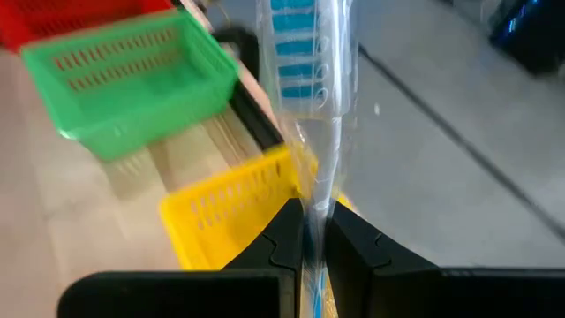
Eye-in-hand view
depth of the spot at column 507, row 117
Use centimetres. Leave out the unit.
169.8
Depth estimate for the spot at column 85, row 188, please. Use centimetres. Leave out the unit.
24.1
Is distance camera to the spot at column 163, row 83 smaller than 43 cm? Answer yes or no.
Yes
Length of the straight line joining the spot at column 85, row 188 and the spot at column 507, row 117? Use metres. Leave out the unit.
2.105
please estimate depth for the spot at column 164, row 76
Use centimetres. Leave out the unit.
32.4
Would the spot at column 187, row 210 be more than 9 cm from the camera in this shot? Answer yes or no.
Yes
